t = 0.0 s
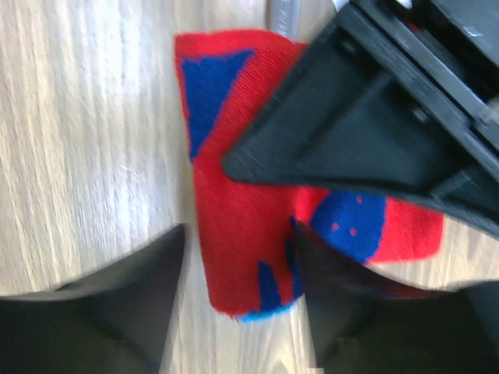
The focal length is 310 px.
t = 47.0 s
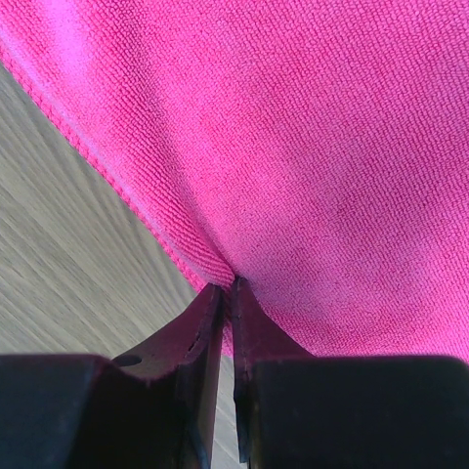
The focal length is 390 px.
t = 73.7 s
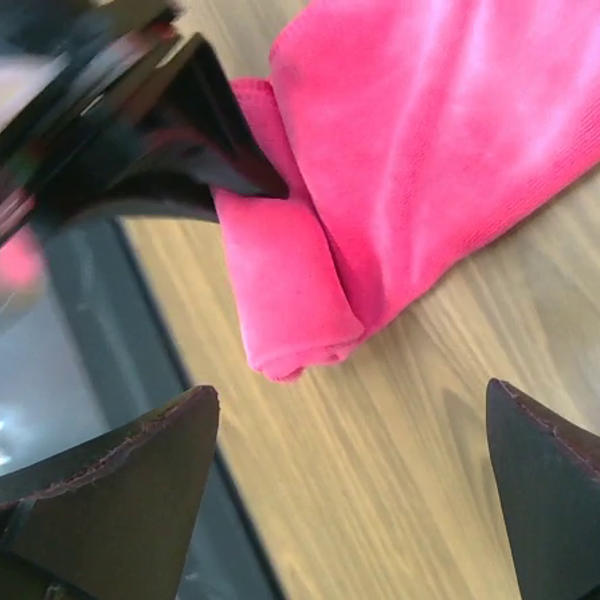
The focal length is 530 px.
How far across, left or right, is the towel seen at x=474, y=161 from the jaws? 4.9 centimetres right, approximately.
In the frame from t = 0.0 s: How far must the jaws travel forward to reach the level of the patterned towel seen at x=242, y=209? That'd be 0.7 centimetres.
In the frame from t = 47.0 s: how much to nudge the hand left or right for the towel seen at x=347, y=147 It's 3.5 centimetres right.
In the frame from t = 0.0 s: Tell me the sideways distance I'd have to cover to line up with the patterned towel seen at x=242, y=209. 0.1 centimetres right to line up with the patterned towel seen at x=242, y=209.
